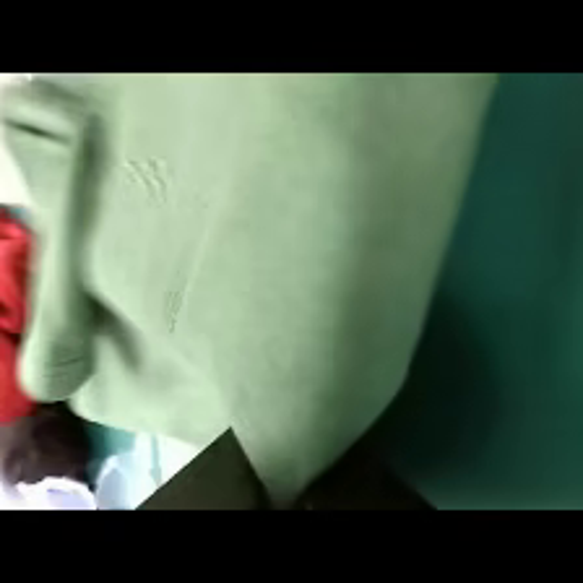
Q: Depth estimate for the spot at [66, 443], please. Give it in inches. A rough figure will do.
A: around 22 inches
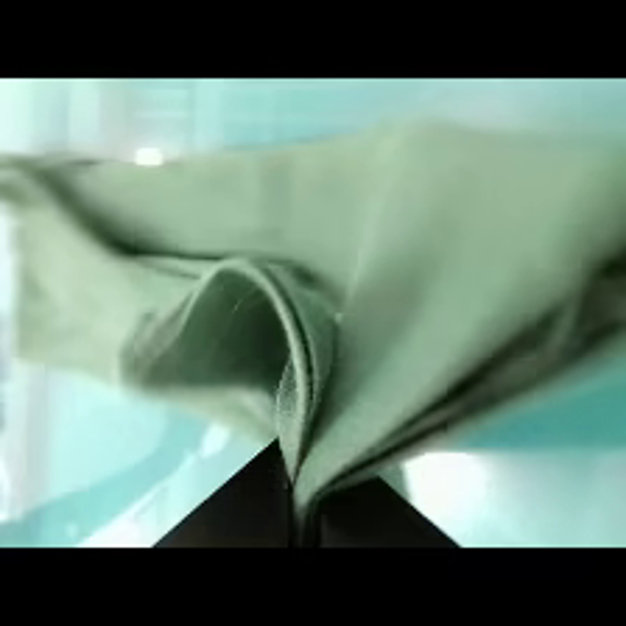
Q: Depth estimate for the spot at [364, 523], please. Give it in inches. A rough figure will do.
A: around 4 inches
